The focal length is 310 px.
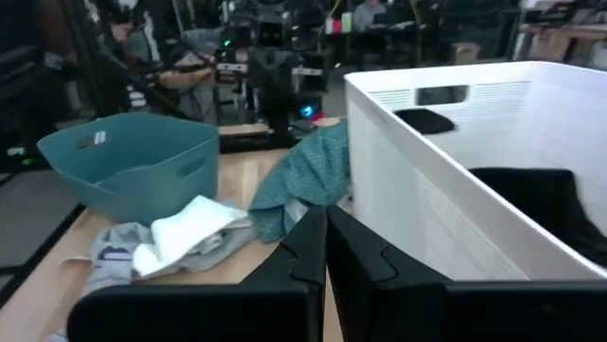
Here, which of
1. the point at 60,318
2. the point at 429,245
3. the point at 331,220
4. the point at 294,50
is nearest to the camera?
the point at 331,220

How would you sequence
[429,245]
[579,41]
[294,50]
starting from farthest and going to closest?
1. [579,41]
2. [294,50]
3. [429,245]

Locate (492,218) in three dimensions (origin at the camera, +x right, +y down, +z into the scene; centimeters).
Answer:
(9.4, 2.4, 15.3)

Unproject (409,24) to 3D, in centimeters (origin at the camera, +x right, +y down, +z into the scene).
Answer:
(120.4, -167.2, 350.7)

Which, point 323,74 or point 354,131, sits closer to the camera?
point 354,131

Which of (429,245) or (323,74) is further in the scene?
(323,74)

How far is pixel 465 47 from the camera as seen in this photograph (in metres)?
3.641

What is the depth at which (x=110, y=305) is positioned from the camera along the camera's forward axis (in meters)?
0.035

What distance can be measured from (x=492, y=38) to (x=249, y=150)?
13.080 ft

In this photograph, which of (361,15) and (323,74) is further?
(361,15)

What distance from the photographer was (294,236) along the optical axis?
0.079 m

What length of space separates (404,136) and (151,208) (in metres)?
0.360

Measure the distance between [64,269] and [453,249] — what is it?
470 millimetres

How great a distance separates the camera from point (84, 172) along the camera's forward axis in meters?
0.544

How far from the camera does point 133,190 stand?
1.348 ft

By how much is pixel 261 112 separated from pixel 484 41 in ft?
12.823

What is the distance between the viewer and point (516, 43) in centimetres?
342.6

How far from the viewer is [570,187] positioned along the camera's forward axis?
392 mm

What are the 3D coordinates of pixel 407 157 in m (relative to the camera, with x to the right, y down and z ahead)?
(0.081, -0.010, 0.242)

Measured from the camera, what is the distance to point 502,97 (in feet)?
1.444

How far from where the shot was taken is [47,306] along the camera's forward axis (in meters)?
0.356

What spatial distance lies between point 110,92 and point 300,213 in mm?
477

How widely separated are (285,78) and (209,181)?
211 millimetres
